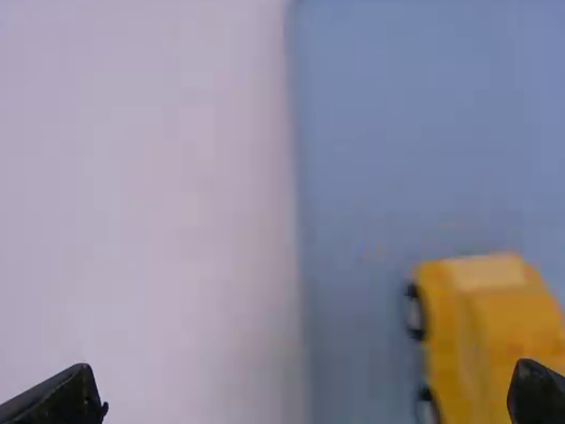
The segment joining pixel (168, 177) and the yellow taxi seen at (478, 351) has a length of 0.176 meters.
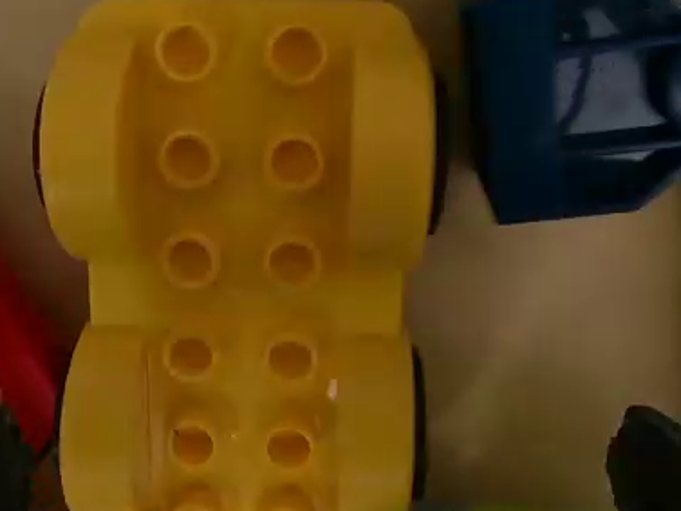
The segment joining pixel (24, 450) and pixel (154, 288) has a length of 0.029 meters.
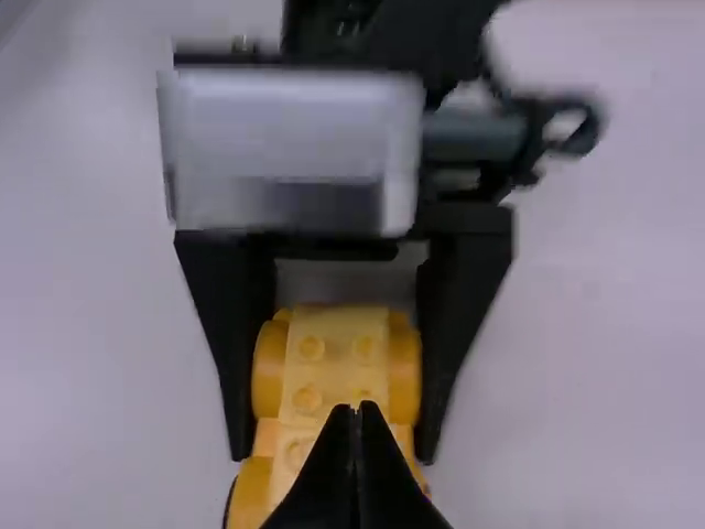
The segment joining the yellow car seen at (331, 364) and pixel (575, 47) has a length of 0.280 meters.
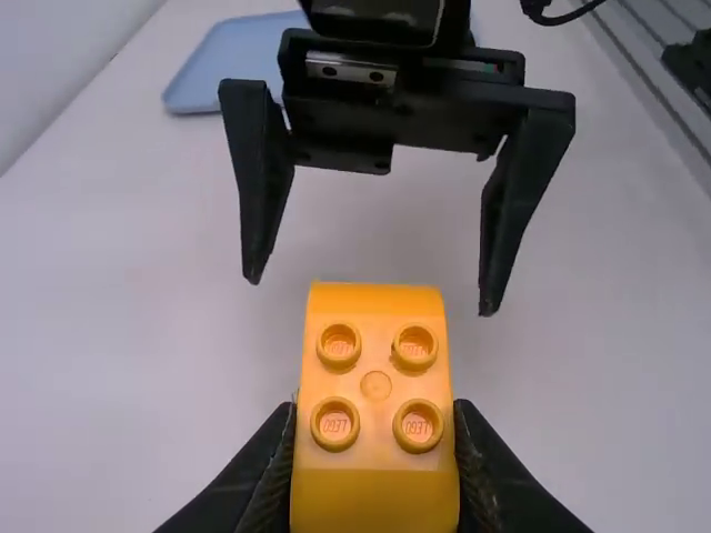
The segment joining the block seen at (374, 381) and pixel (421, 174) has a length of 0.323 meters.
